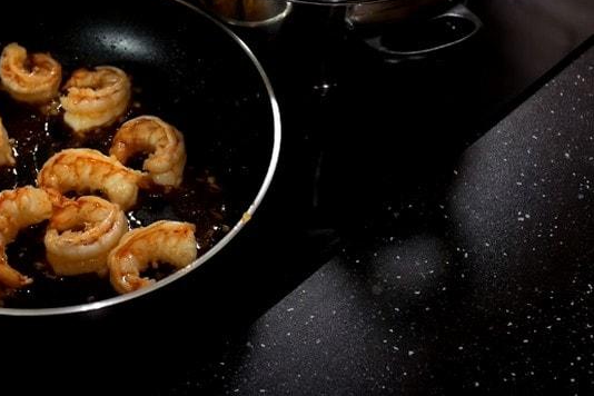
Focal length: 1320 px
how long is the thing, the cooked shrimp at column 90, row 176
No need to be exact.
About 6 centimeters
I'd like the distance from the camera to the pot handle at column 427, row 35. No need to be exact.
About 81 centimeters
